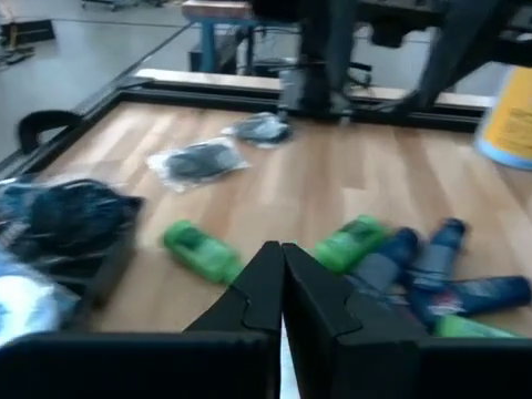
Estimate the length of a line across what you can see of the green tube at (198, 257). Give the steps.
Actual size ≈ 3.7 cm
Edge pixels: (191, 270), (211, 238)
Size in the image = sqrt((211 - 191)^2 + (270 - 238)^2) = 38 px
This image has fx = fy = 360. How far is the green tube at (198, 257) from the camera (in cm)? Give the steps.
Depth = focal length * actual size / size in the image = 360 * 3.7 / 38 = 35.1 cm
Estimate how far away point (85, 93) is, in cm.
324.3
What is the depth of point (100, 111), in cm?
64.5
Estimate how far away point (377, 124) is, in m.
0.653
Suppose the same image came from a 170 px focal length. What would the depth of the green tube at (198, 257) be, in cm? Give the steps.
Depth = focal length * actual size / size in the image = 170 * 3.7 / 38 = 16.6 cm
